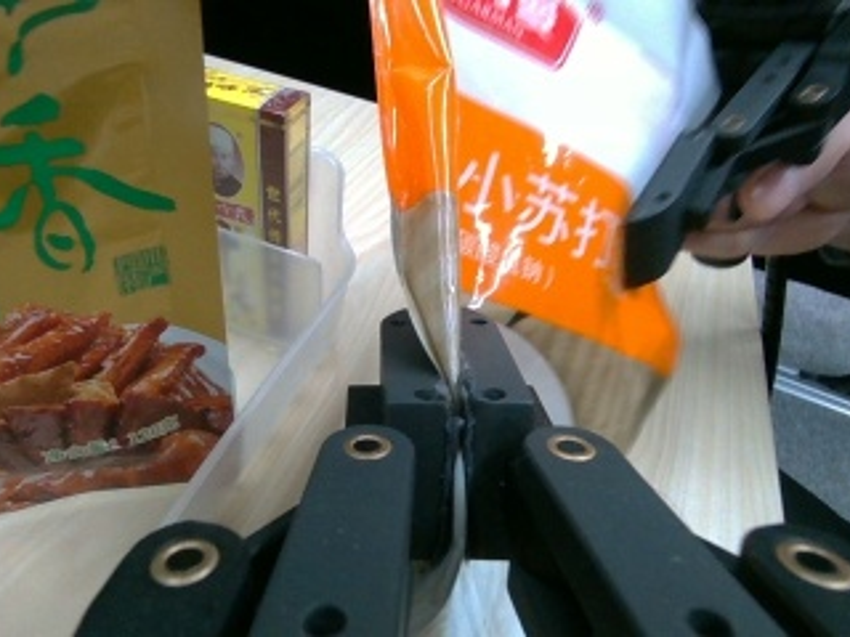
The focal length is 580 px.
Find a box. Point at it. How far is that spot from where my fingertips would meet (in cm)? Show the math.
Where the fingertips would meet: pixel (431, 357), depth ~ 11.4 cm
Box: pixel (256, 110), depth ~ 21.7 cm
Forward = object depth - fingertip depth = 21.7 - 11.4 = 10.3 cm
Right of the fingertips ~ -5.7 cm
Down from the fingertips ~ -8.6 cm
Distance = sqrt(forward**2 + right**2 + down**2) = sqrt(10.3**2 + (-5.7)**2 + (-8.6)**2) = 14.6 cm
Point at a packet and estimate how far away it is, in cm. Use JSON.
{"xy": [27, 386], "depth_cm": 16.9}
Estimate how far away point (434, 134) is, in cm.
9.0
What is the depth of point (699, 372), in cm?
32.4
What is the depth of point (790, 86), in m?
0.187
